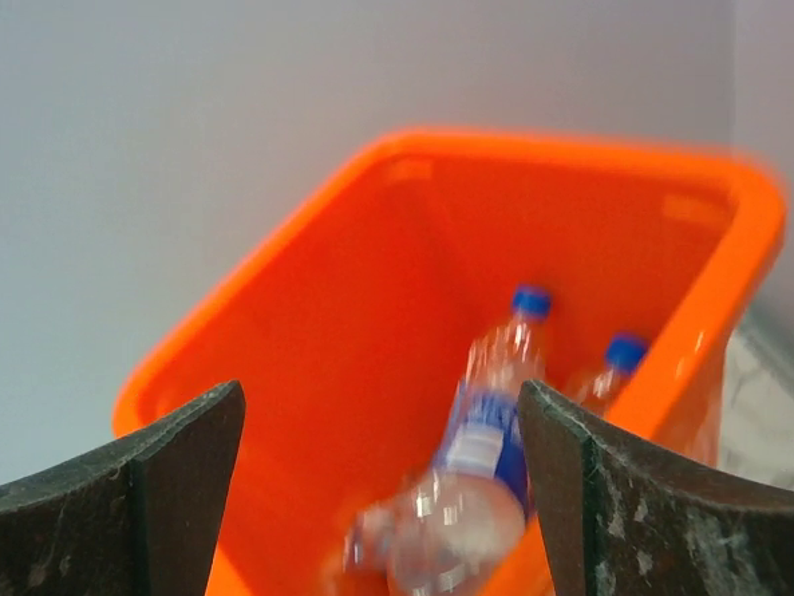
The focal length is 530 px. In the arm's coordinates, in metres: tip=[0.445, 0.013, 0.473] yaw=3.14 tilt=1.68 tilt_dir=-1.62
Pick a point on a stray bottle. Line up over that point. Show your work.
Stray bottle: pixel (441, 536)
Spot straight below the gripper: (501, 552)
Error right in the picture: about -0.025 m
Error up in the picture: about 0.010 m
Picture right, in the arm's axes = (cos(yaw), sin(yaw)) = (cos(3.14), sin(3.14)) = (-1.000, 0.002)
Picture up, in the arm's axes = (-sin(yaw), cos(yaw)) = (-0.002, -1.000)
Move = error right * picture right + error up * picture up = -0.025 * (-1.000, 0.002) + 0.010 * (-0.002, -1.000) = (0.025, -0.010) m
Target = tip + move = (0.445, 0.013) + (0.025, -0.010) = (0.470, 0.003) m
Distance to move = sqrt(0.025^2 + (-0.010)^2) = 0.027 m
Lined up to begin with (within 0.02 m)? 0.027 >= 0.02, so no
